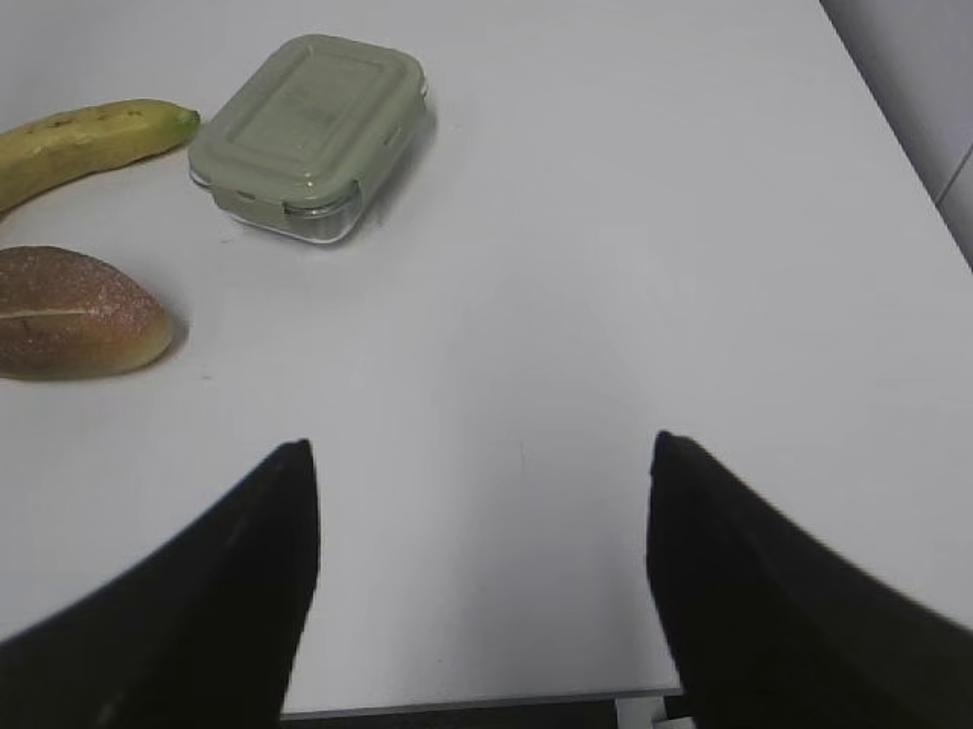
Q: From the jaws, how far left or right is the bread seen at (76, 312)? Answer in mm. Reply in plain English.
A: About 191 millimetres left.
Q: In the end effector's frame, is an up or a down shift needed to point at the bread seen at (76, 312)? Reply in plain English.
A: Move down.
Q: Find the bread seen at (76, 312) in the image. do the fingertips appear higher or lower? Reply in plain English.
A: The fingertips are lower in the image.
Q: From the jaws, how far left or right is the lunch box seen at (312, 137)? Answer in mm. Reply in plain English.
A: About 89 millimetres left.
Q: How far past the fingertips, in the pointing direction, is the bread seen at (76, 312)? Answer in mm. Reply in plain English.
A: 240 millimetres ahead.
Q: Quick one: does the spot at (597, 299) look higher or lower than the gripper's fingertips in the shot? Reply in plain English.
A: In the shot, the spot at (597, 299) appears higher than the gripper's fingertips.
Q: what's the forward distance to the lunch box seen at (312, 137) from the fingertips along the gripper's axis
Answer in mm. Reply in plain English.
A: Around 332 millimetres forward.
